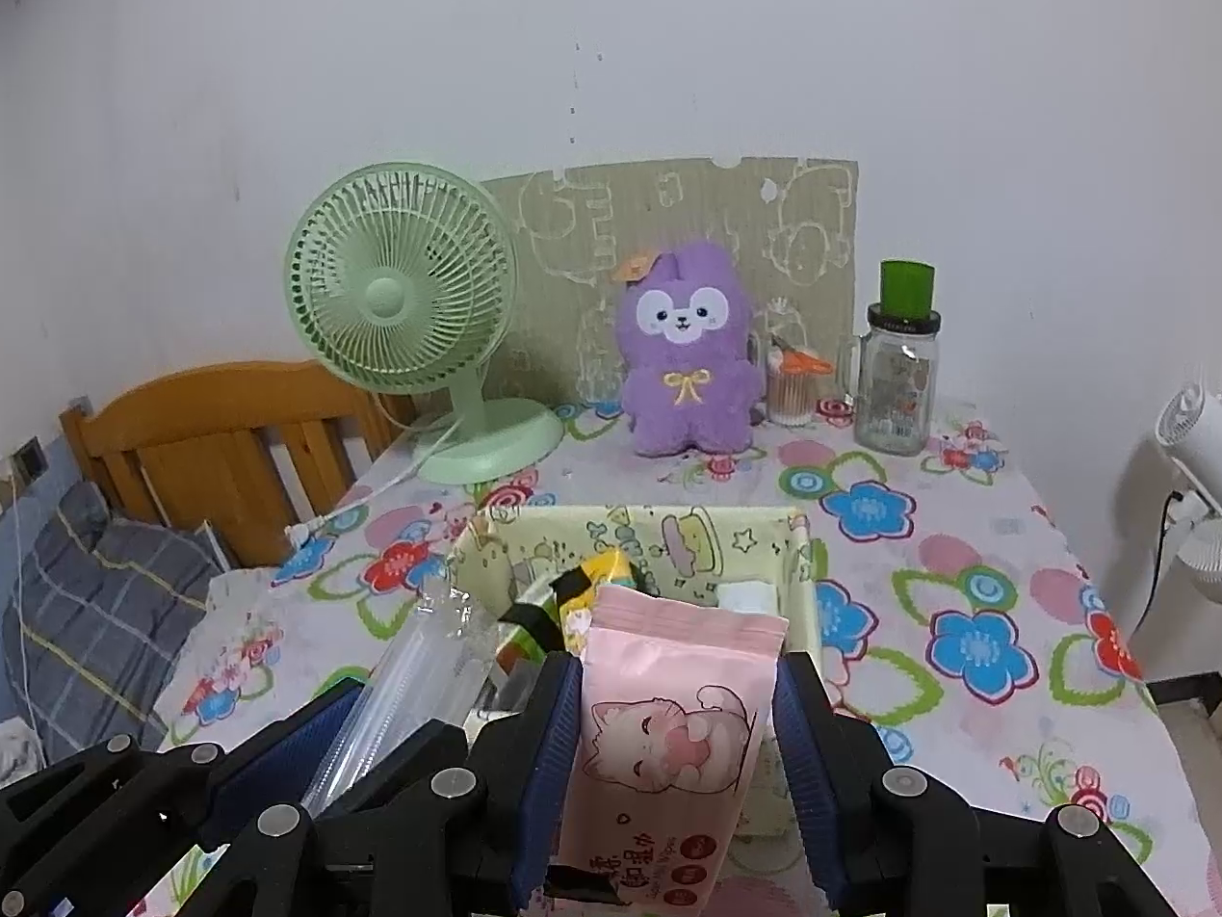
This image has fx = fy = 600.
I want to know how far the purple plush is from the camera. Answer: 21.6 inches.
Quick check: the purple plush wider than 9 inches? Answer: No.
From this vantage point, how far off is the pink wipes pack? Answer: 4.5 inches.
